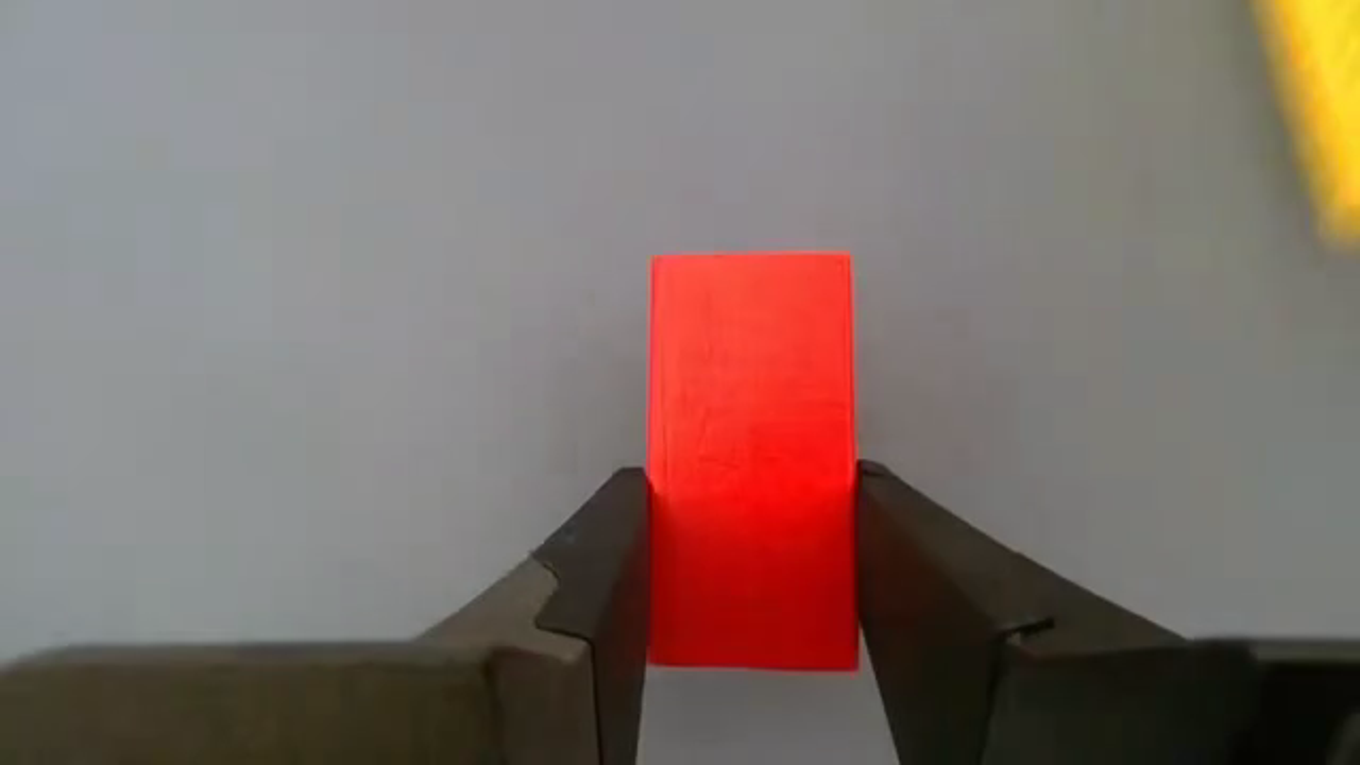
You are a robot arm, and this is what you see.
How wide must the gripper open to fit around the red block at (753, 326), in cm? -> 3.2 cm
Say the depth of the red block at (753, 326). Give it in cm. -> 11.1 cm
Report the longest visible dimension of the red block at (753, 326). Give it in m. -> 0.064 m
